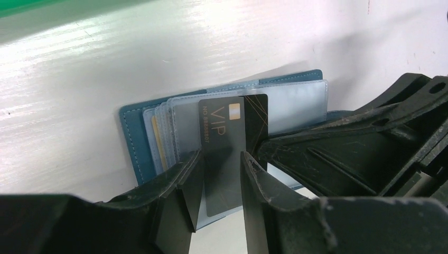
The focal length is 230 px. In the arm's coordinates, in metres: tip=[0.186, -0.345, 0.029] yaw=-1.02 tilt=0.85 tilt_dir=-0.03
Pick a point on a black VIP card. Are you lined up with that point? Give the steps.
Black VIP card: pixel (232, 116)
Going straight down, the gripper lands at: (210, 150)
Error right in the picture ≈ 0.016 m
Error up in the picture ≈ 0.023 m
Picture right, in the arm's axes = (cos(yaw), sin(yaw)) = (cos(-1.02), sin(-1.02)) = (0.523, -0.852)
Picture up, in the arm's axes = (-sin(yaw), cos(yaw)) = (0.852, 0.523)
Move = error right · picture right + error up · picture up = 0.016 · (0.523, -0.852) + 0.023 · (0.852, 0.523) = (0.028, -0.002) m
Target = tip + move = (0.186, -0.345) + (0.028, -0.002) = (0.214, -0.347) m
Length of the move = √(0.028² + (-0.002)²) = 0.028 m
Lined up (within 0.02 m)? 0.028 ≥ 0.02, so no
